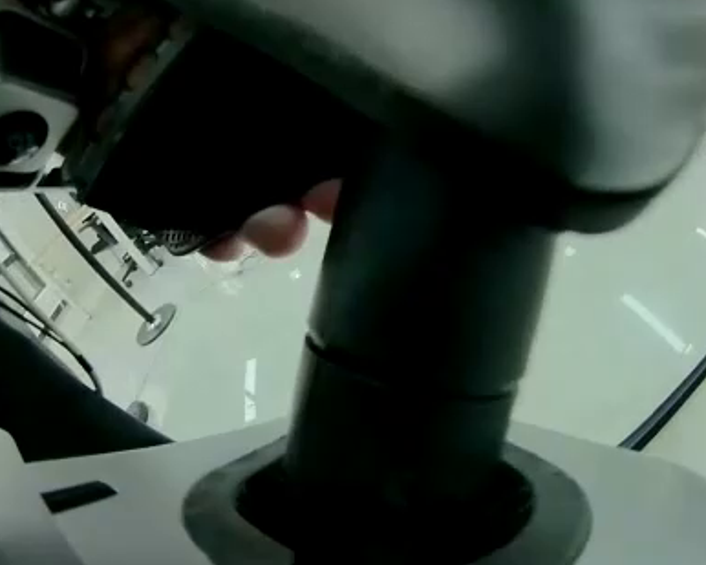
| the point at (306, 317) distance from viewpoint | 40.3 in |
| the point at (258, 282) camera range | 52.5 in |
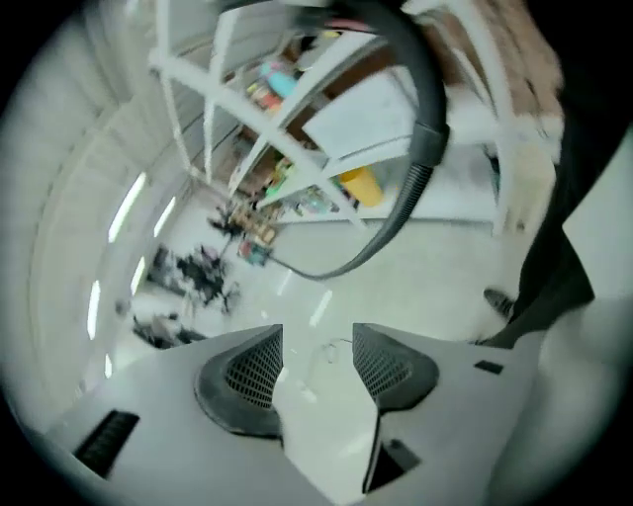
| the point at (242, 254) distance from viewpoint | 85.5 in |
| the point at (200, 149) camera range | 68.7 in |
